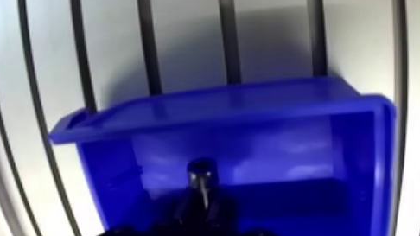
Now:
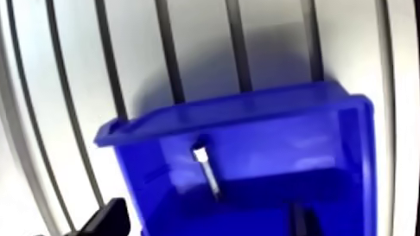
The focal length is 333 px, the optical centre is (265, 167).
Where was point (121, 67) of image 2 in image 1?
[92, 52]
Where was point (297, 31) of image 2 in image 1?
[299, 17]
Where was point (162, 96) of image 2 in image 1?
[137, 85]
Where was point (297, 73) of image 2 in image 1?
[296, 65]
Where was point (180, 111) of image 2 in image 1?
[156, 103]
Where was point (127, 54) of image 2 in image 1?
[99, 36]
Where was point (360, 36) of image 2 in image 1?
[372, 27]
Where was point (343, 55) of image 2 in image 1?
[351, 48]
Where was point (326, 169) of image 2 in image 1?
[323, 179]
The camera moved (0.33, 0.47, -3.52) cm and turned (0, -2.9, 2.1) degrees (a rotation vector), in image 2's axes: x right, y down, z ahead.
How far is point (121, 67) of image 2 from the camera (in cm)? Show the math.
Match in image 1: (92, 52)
Lens distortion: too large to triangulate
Estimated depth ≈ 22.5 cm
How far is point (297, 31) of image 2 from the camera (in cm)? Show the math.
Match in image 1: (299, 17)
Lens distortion: too large to triangulate
Estimated depth ≈ 20.8 cm
